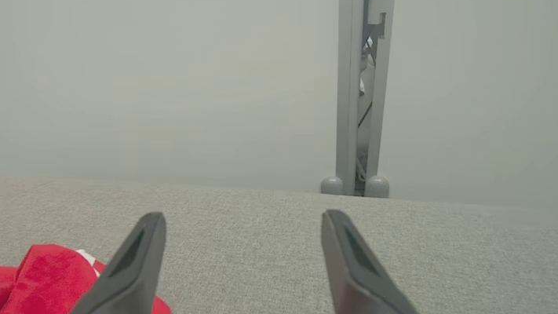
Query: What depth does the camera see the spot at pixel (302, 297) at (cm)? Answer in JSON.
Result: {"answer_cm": 25.1}
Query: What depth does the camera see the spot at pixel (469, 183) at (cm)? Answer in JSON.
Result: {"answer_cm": 64.1}
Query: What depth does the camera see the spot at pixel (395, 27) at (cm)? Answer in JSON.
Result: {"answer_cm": 58.2}
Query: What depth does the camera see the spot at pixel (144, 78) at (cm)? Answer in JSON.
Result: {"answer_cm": 65.9}
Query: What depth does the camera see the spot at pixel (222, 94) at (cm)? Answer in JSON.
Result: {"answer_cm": 65.0}
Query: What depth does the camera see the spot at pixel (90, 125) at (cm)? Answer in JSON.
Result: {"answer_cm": 71.1}
